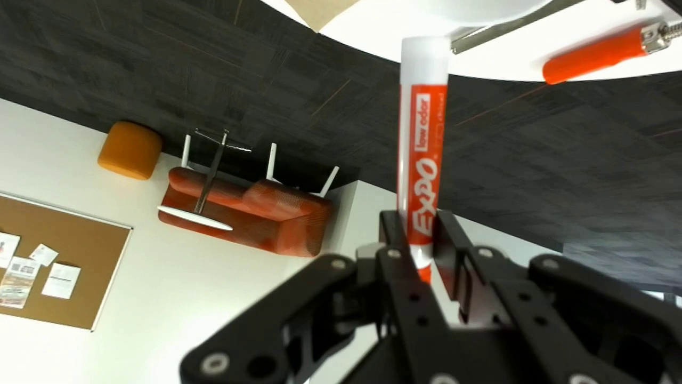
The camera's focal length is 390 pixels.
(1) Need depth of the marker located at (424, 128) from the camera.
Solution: around 155 millimetres
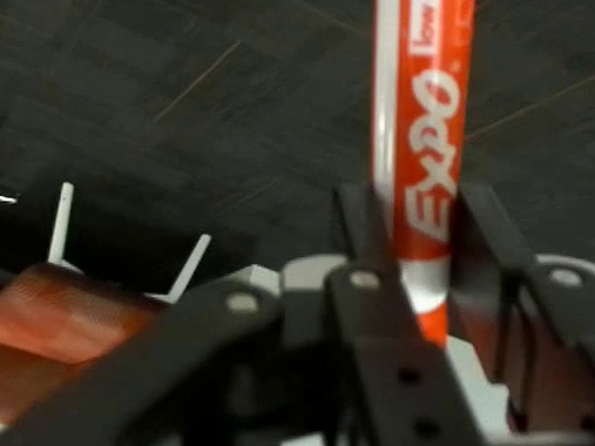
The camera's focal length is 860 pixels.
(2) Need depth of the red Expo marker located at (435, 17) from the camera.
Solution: around 149 millimetres
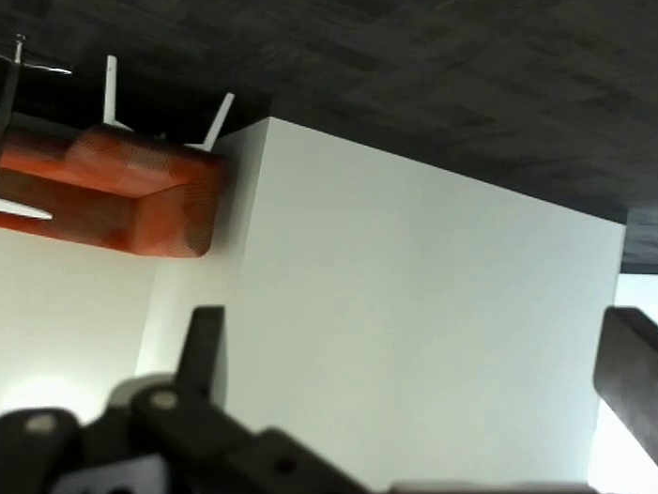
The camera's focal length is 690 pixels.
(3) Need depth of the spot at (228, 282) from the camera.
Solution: around 4547 millimetres
